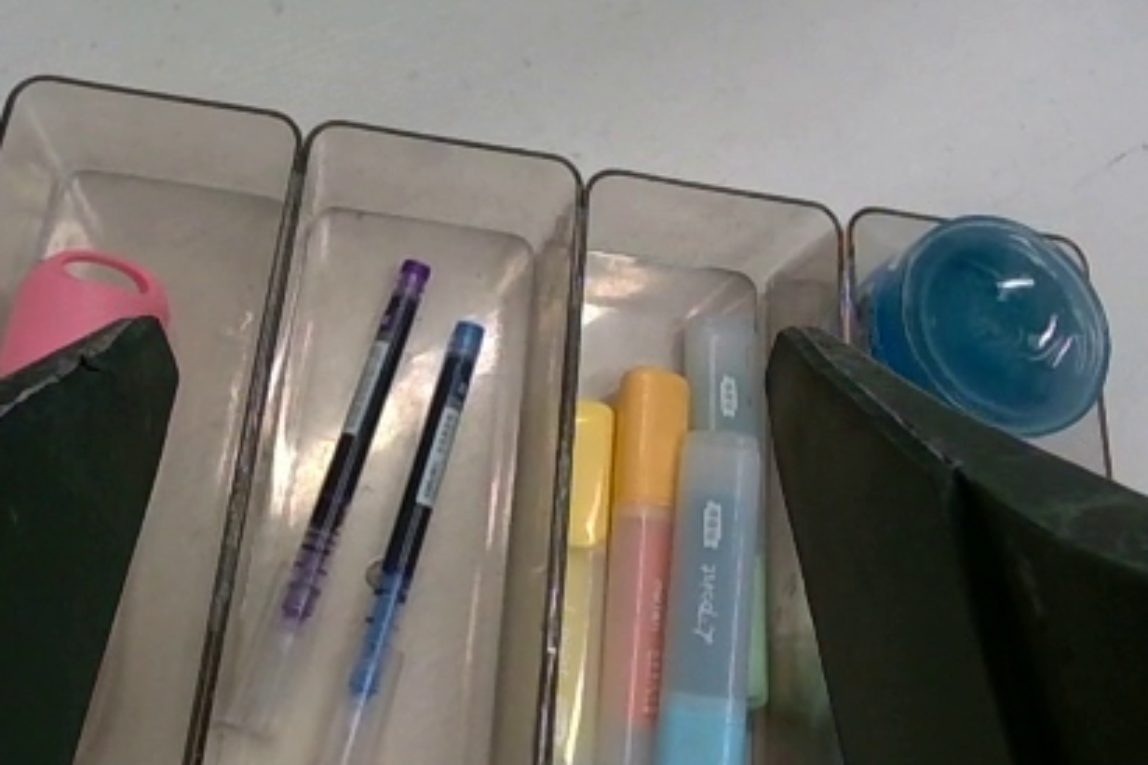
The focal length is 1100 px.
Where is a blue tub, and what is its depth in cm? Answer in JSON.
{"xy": [987, 314], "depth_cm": 29.9}
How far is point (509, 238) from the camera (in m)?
0.36
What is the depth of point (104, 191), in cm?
34.7
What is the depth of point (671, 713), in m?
0.29
